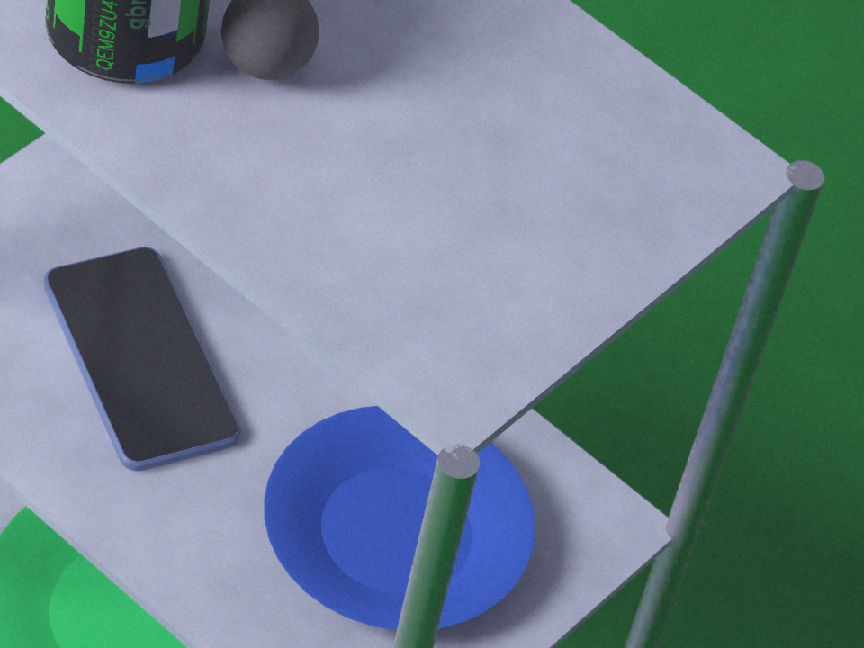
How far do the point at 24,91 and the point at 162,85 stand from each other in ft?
0.215

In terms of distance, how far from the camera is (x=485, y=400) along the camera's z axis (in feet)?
4.806

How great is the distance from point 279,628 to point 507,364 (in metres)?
0.315

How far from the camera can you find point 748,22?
250.3 cm

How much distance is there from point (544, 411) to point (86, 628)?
368 millimetres

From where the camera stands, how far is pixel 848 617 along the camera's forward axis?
2.170m

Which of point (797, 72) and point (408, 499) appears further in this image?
point (797, 72)

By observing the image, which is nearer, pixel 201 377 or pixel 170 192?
pixel 170 192

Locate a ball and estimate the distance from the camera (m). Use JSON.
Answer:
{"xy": [270, 36], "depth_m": 1.532}

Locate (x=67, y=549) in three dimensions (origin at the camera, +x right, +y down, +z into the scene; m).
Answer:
(-0.235, 0.145, 2.101)

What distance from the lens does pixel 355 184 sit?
1.533m

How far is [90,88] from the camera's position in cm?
154.8

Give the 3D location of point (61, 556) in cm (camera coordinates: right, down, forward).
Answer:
(-23.8, 15.0, 209.7)

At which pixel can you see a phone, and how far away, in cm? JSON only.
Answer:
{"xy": [141, 358], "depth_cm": 182.3}

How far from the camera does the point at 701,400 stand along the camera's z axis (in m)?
2.267

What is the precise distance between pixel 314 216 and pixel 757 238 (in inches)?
35.36

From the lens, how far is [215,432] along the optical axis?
5.899ft

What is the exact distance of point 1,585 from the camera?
81.21 inches

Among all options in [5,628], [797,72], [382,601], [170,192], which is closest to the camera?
[170,192]
